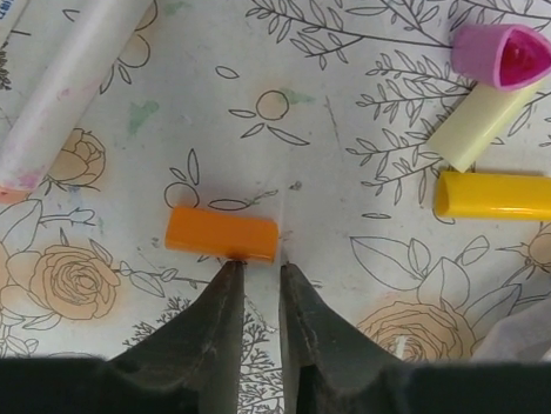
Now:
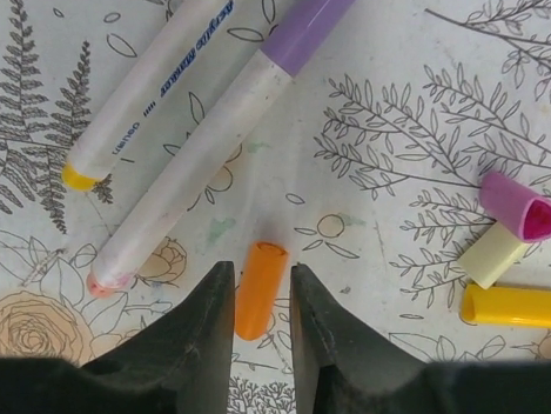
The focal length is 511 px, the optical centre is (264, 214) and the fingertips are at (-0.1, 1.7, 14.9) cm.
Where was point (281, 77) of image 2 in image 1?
out of view
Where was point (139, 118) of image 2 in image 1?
out of view
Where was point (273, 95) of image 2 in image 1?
out of view
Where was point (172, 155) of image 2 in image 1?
[72, 22]
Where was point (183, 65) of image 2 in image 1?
out of view
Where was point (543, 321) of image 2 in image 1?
[534, 211]
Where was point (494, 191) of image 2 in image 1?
[467, 47]
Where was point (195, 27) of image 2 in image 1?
out of view
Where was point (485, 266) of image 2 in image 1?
[460, 143]
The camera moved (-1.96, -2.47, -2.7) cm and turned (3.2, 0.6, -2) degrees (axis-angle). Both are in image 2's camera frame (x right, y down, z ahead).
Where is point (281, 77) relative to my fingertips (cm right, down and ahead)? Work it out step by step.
Same point in image 1: out of view, so can't triangulate
Depth by eye ≈ 14.0 cm
Right of the camera = (x − centre x) × depth / focal length = (281 − 264) × 14.0 / 511 = 0.5 cm
Down from the camera = (y − centre y) × depth / focal length = (77 − 214) × 14.0 / 511 = -3.8 cm
From the fingertips = (right, down, depth) − fingertips = (0.5, -3.8, 14.0) − (-0.1, 1.7, 14.9) = (0.6, -5.5, -0.9) cm
Between the fingers? no
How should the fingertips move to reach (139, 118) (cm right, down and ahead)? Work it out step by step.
Same point in image 1: out of view, so can't triangulate
Depth by eye ≈ 14.6 cm
Right of the camera = (x − centre x) × depth / focal length = (139 − 264) × 14.6 / 511 = -3.6 cm
Down from the camera = (y − centre y) × depth / focal length = (118 − 214) × 14.6 / 511 = -2.7 cm
From the fingertips = (right, down, depth) − fingertips = (-3.6, -2.7, 14.6) − (-0.1, 1.7, 14.9) = (-3.5, -4.4, -0.3) cm
Between the fingers? no
